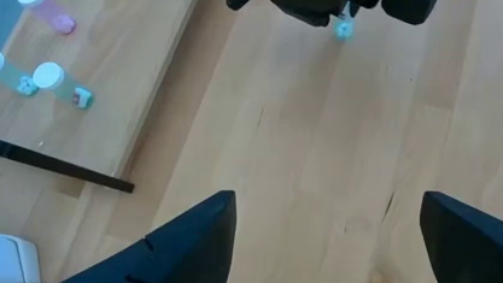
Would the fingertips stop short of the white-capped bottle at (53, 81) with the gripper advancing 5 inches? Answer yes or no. Yes.
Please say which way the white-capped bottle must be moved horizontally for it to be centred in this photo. Right.
